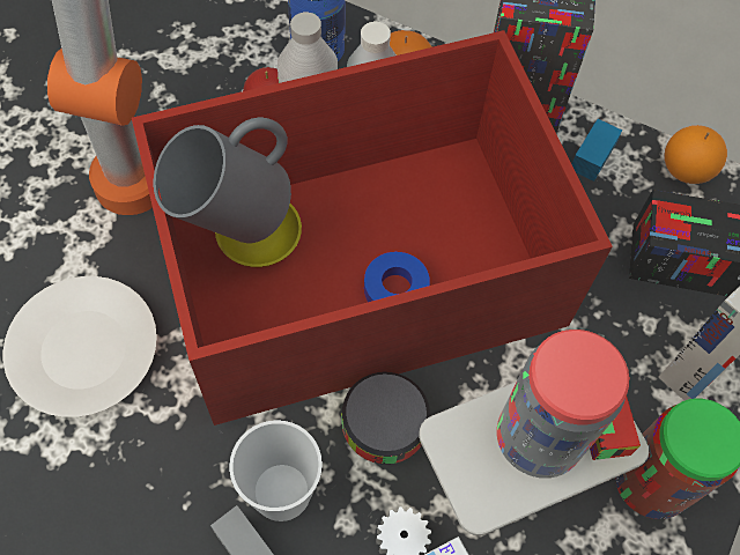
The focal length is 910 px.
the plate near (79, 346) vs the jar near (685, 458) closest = the jar
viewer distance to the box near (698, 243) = 925 mm
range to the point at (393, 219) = 1007 mm
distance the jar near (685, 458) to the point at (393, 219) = 406 mm
